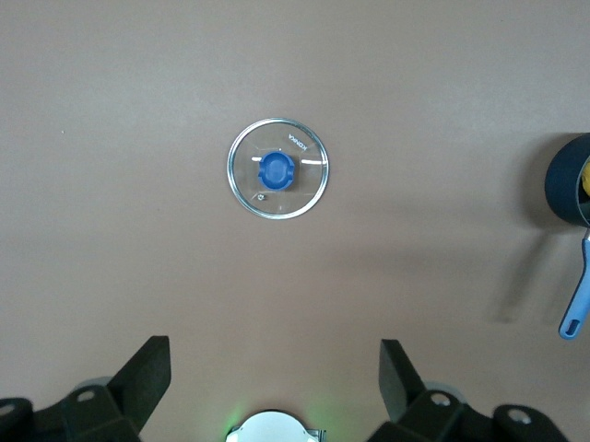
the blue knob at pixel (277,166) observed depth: 0.56 meters.
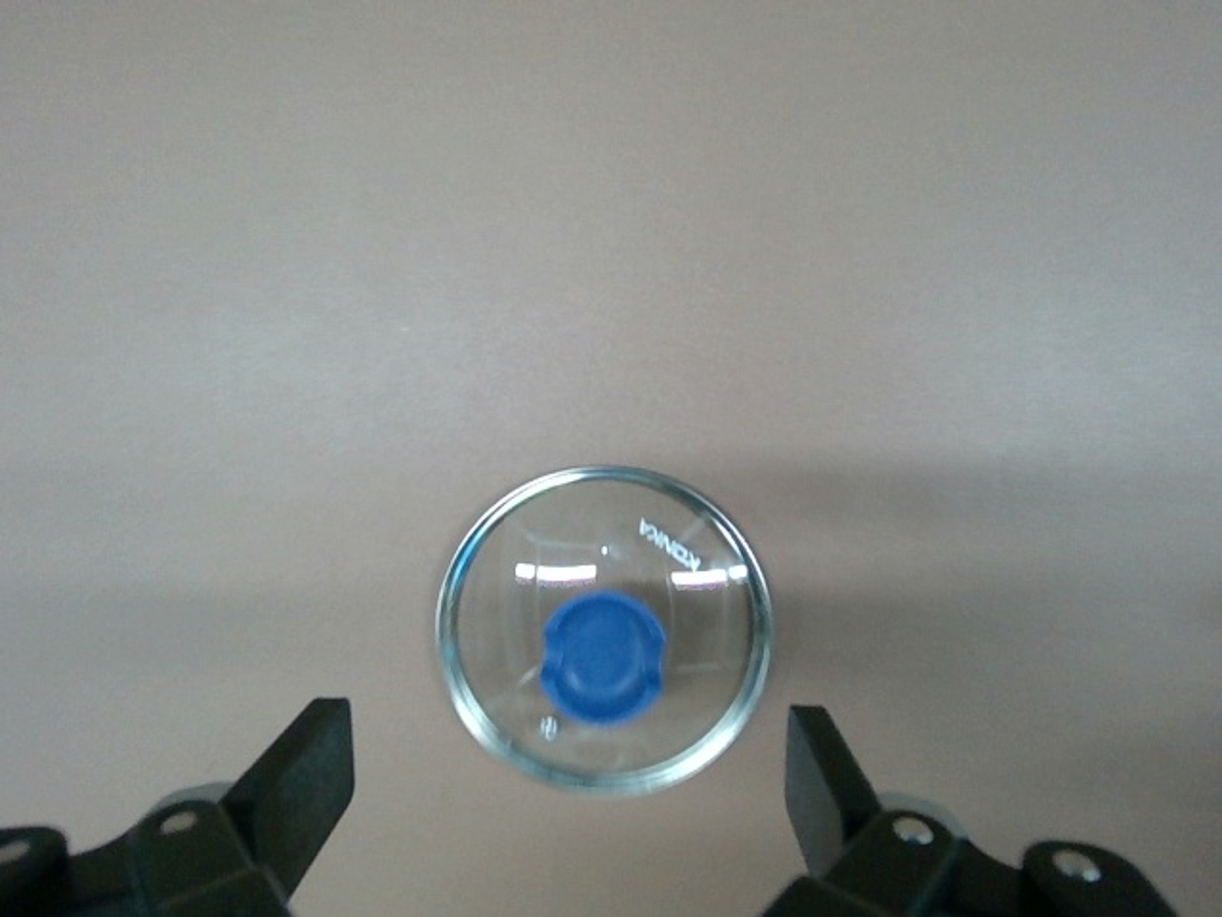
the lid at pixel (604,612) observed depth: 0.33 meters.
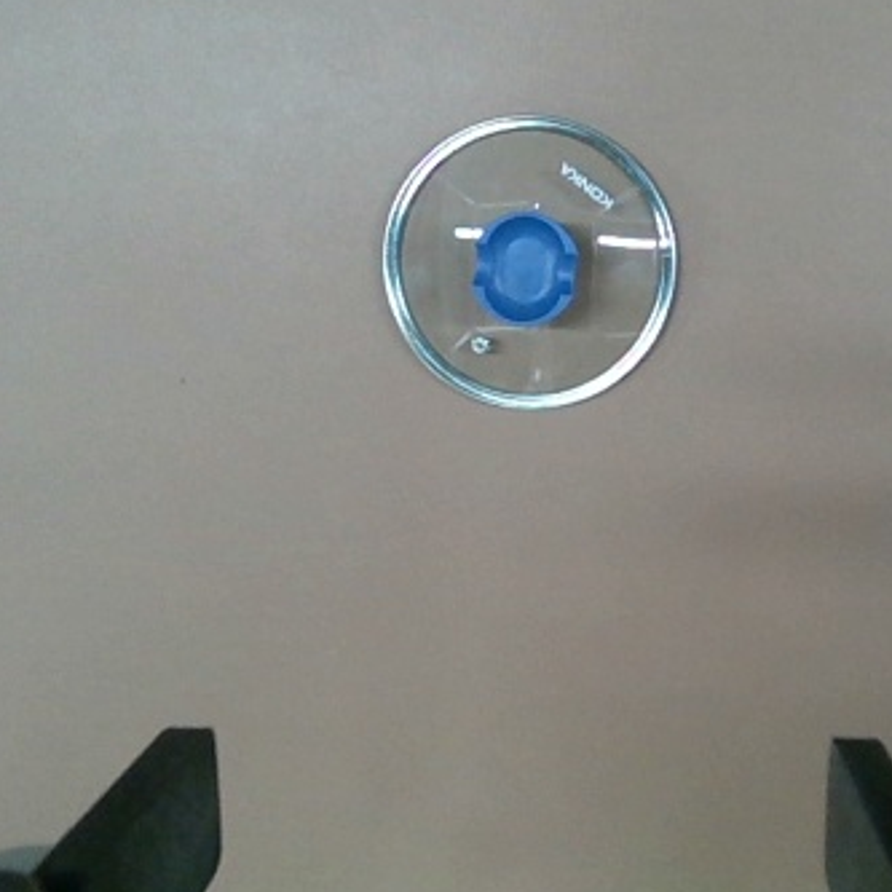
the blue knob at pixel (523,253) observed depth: 0.56 meters.
